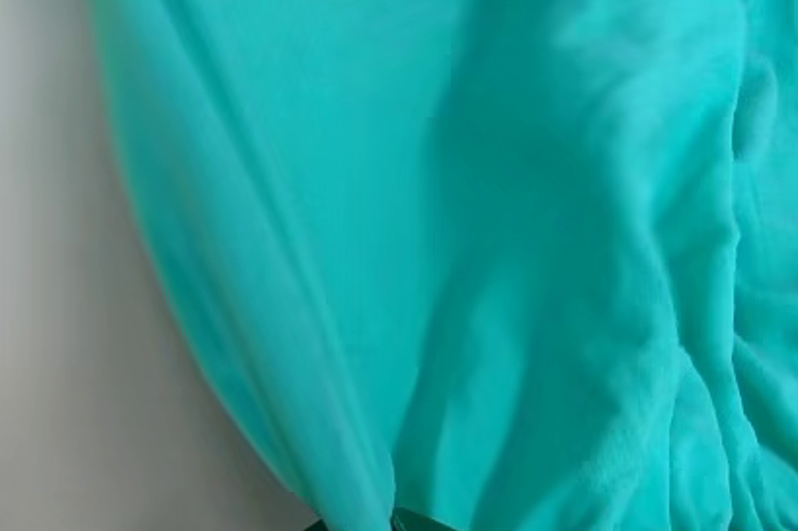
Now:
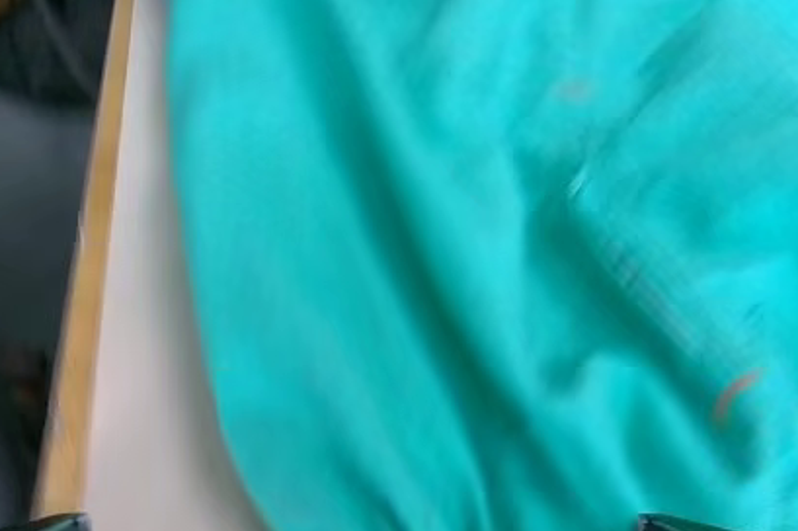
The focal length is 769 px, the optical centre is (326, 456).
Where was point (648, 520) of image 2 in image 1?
on the gripper
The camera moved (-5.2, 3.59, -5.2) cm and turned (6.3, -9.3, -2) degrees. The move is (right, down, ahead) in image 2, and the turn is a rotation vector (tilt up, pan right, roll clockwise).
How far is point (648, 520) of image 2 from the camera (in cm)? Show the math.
In image 1: it moves with the camera, so can't triangulate
Depth by eye ≈ 10.0 cm
